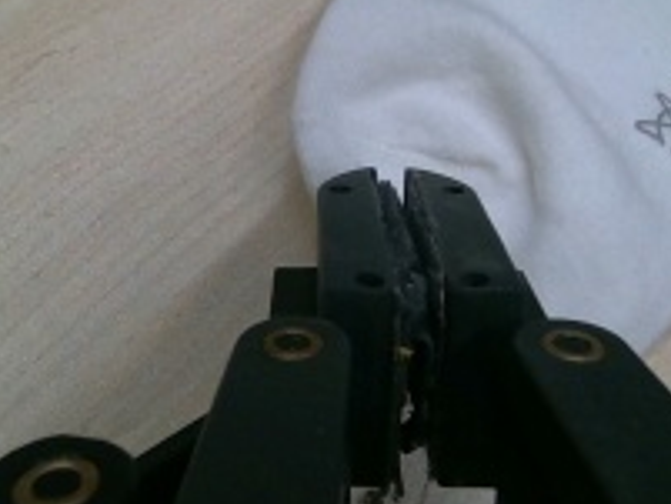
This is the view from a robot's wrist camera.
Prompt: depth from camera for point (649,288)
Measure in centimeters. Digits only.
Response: 12.1

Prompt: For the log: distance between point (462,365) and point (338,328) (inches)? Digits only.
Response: 0.6

